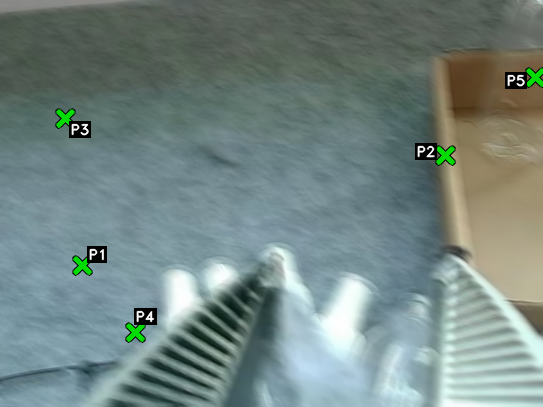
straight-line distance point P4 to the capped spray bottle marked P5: 23.0 cm
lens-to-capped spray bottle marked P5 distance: 24.0 cm
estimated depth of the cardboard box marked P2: 23.8 cm
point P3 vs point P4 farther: Point P3
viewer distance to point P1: 28.1 cm
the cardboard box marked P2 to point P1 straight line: 19.9 cm
